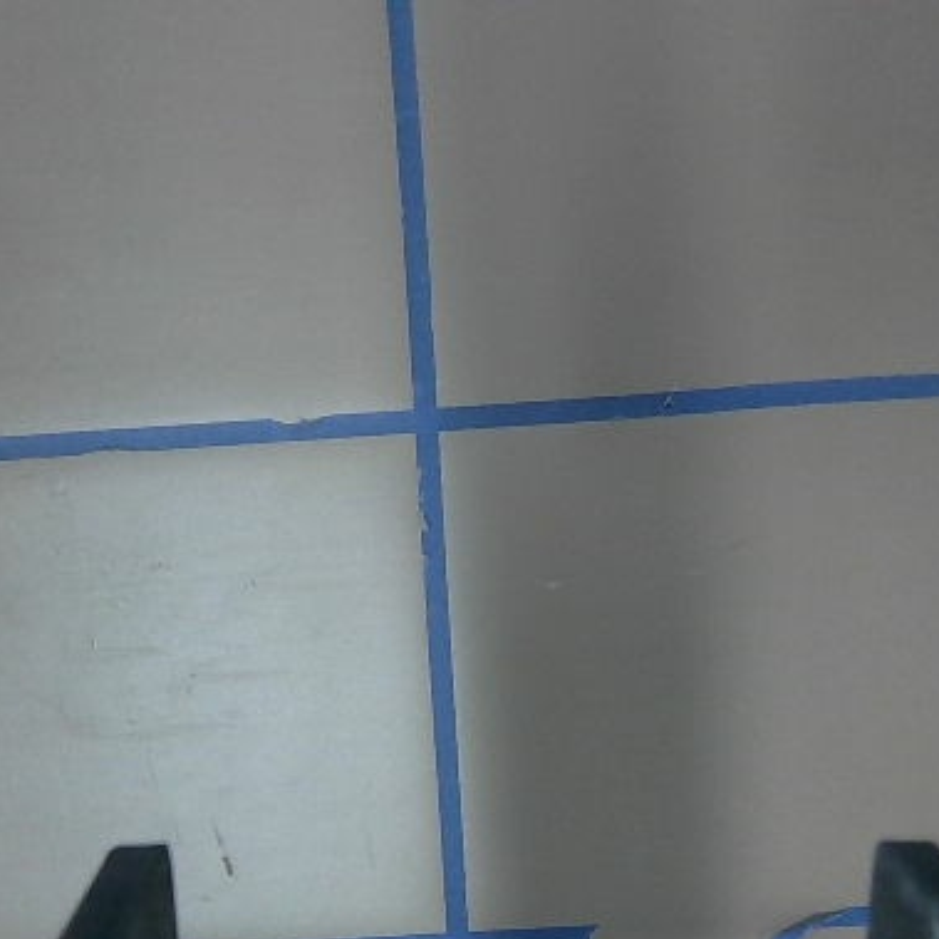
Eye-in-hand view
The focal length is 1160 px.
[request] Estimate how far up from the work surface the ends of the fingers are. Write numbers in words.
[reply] Thirty-three centimetres.
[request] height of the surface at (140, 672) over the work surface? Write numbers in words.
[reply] Zero centimetres.
